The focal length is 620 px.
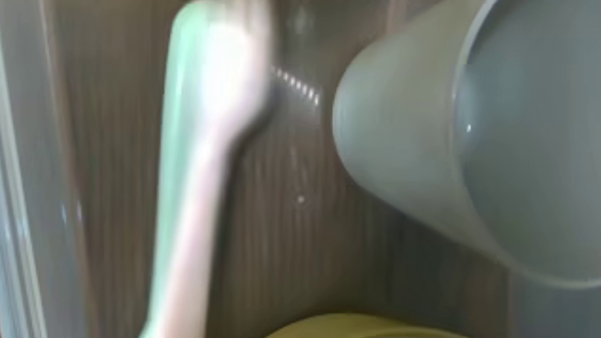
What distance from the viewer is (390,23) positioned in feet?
0.729

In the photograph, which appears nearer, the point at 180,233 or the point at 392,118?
the point at 392,118

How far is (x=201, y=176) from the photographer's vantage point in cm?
20.2

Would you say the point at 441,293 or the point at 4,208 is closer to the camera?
the point at 4,208

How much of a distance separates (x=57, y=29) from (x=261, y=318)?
4.71 inches

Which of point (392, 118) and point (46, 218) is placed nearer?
point (392, 118)

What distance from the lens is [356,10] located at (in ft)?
0.714

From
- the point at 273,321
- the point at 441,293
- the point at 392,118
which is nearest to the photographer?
the point at 392,118

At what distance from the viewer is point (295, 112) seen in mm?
214

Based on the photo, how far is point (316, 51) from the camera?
8.43 inches

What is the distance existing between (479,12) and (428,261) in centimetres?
13.0

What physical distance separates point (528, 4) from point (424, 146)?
0.064 metres

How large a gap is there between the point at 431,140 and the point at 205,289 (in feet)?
0.332

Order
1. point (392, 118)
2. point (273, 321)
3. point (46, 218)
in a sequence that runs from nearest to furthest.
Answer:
1. point (392, 118)
2. point (46, 218)
3. point (273, 321)

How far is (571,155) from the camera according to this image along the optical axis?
0.179 m

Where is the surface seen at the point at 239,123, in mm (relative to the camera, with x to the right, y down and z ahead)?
(-21, -15, 206)

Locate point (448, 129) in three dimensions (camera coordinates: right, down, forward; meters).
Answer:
(0.030, -0.008, 0.133)

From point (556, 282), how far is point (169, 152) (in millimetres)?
118

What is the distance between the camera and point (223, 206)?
0.685ft

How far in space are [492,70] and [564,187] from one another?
4.9cm

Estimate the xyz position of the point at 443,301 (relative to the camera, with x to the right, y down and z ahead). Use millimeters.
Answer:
(55, 52, 247)

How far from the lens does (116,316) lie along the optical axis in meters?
0.200

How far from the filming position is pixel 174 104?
0.649ft
